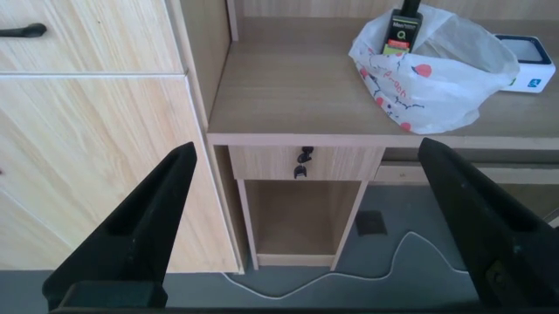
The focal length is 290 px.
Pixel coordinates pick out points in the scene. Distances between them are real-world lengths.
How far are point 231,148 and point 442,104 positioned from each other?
350 mm

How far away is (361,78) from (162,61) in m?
0.380

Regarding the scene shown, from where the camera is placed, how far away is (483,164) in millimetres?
566

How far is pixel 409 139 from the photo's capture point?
0.480m

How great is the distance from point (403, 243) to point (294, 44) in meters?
0.832

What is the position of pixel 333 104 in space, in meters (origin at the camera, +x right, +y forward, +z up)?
(0.099, 0.529, 0.113)

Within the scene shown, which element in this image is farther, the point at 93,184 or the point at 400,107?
the point at 93,184

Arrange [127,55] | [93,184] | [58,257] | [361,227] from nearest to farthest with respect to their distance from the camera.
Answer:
[127,55]
[93,184]
[58,257]
[361,227]

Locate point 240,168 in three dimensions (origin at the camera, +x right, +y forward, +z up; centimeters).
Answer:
(-7.5, 56.8, -0.6)

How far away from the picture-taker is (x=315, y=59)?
62.5 centimetres

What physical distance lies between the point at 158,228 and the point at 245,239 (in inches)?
34.66

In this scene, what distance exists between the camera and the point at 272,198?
107.3 cm

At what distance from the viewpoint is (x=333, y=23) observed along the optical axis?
73.7 centimetres

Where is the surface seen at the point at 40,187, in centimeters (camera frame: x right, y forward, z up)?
(-50.5, 60.9, -4.4)

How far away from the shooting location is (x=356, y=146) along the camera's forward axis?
49.0 cm

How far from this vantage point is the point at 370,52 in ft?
1.945

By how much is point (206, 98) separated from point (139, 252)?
1.388ft

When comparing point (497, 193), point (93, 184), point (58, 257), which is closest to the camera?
point (497, 193)

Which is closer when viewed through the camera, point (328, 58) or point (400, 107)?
point (400, 107)

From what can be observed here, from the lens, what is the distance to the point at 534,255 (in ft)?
0.234

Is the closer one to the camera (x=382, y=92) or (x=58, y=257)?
(x=382, y=92)

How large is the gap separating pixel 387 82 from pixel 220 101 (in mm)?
295

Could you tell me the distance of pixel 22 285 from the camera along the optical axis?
1085mm
